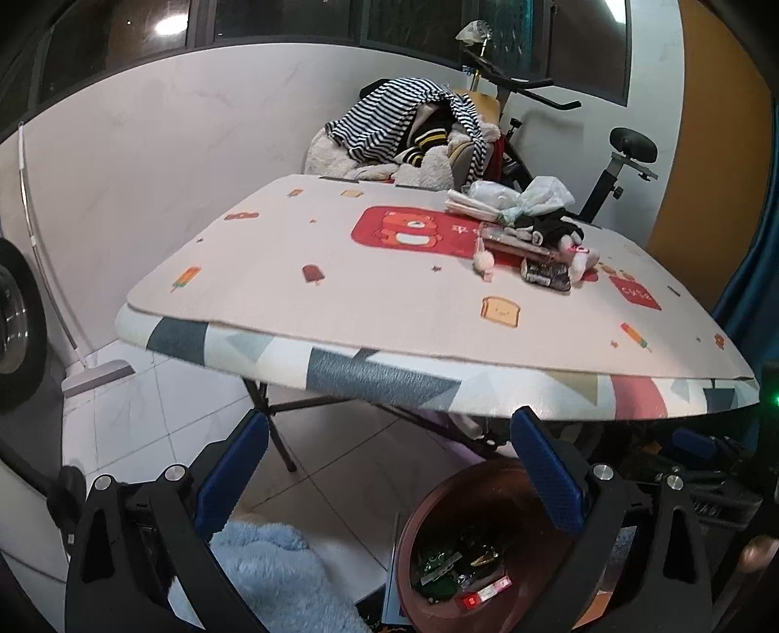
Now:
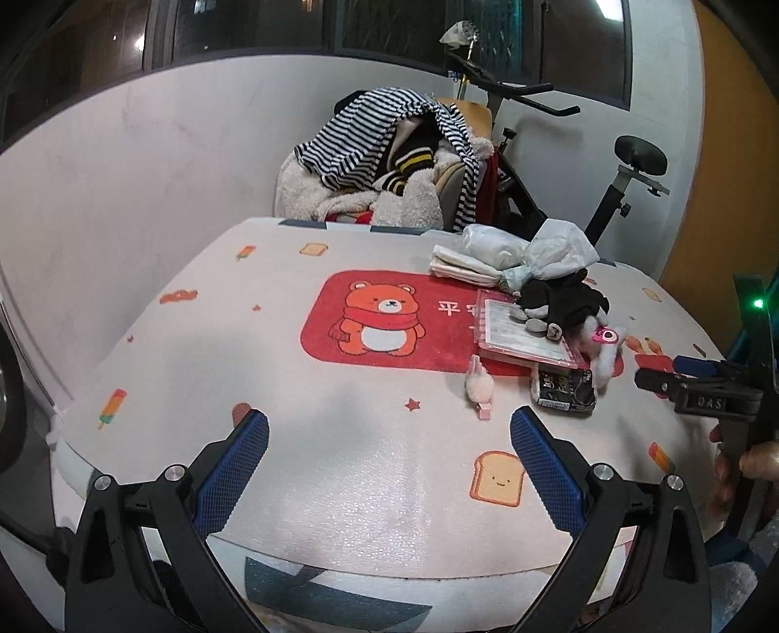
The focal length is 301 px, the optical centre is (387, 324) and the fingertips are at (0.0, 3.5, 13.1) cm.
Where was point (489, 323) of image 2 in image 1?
[489, 233]
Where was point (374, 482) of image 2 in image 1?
[411, 304]
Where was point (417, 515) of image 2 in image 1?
[443, 322]
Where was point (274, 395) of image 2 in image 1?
[333, 260]
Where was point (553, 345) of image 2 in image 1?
[537, 247]
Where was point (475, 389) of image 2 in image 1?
[480, 258]
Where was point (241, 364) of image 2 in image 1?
[305, 247]
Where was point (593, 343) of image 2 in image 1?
[568, 252]
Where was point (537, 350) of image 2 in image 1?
[525, 246]
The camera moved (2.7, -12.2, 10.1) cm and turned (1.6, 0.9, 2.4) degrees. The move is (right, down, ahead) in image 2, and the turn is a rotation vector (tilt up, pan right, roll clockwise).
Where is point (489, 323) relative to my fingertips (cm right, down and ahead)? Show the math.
Match in image 1: (489, 233)
Lens distortion: too large to triangulate
Depth ≈ 29.3 cm
Right of the camera ≈ 10.3 cm
Down from the camera ≈ 0.0 cm
From the fingertips = (right, down, depth) - fingertips = (10.3, 0.0, 29.3) - (0.0, 3.5, 13.1) = (10.3, -3.5, 16.2) cm
Between the fingers? no
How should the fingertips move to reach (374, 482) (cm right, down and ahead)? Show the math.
Match in image 1: (411, 304)
Lens distortion: too large to triangulate
Depth ≈ 18.6 cm
Right of the camera ≈ -0.9 cm
Down from the camera ≈ 10.9 cm
From the fingertips = (right, down, depth) - fingertips = (-0.9, 10.9, 18.6) - (0.0, 3.5, 13.1) = (-0.9, 7.4, 5.5) cm
Between the fingers? no
